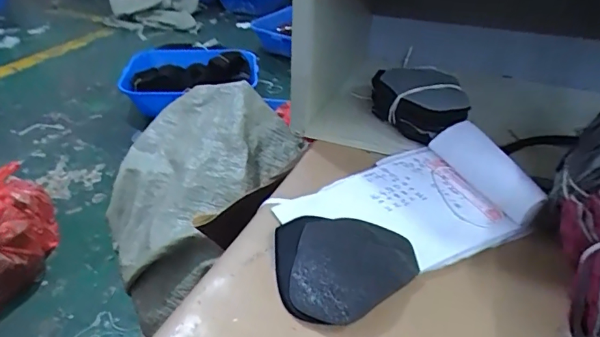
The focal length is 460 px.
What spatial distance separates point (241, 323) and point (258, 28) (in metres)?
1.917

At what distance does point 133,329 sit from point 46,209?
0.468 metres

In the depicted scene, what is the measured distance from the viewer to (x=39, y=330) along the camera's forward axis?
3.666ft

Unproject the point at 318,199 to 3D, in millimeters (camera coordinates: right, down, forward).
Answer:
(18, 31, 455)

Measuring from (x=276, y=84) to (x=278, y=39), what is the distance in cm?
19.8

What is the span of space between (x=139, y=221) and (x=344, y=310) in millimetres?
659

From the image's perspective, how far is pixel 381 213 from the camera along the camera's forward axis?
43.5cm

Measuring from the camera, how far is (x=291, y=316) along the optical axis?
0.343m

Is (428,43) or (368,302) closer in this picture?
(368,302)

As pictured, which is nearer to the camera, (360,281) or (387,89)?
(360,281)

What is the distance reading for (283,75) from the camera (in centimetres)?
210.3

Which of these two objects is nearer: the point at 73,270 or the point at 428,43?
the point at 428,43

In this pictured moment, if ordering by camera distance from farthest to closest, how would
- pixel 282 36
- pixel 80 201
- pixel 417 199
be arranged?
pixel 282 36 → pixel 80 201 → pixel 417 199

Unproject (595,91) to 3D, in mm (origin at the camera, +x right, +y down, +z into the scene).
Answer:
(434, -113, 677)

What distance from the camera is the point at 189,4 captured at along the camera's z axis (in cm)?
224.6

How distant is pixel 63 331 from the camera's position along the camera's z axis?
1118 millimetres

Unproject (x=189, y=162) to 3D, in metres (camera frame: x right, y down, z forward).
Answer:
(-0.221, -0.011, 0.920)

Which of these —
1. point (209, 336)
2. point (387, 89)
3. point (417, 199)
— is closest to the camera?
point (209, 336)

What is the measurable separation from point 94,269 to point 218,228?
0.787 metres

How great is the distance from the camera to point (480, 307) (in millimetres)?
378

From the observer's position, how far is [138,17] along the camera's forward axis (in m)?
2.160

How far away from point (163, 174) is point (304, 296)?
2.121 feet

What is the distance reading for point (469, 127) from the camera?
0.490 metres
